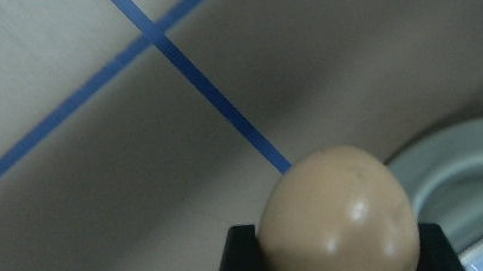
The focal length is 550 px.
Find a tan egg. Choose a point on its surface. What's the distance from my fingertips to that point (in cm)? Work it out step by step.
Where the fingertips would meet: pixel (332, 256), depth ≈ 16.0 cm
Tan egg: pixel (338, 235), depth ≈ 13.4 cm
Forward = object depth - fingertip depth = 13.4 - 16.0 = -2.6 cm
Right of the fingertips ≈ 0.0 cm
Down from the fingertips ≈ -1.5 cm
Straight-line distance = √(forward² + right² + down²) = √((-2.6)² + 0.0² + (-1.5)²) = 3.0 cm
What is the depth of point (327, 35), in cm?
37.3
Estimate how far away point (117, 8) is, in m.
0.358
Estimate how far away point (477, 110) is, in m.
0.394
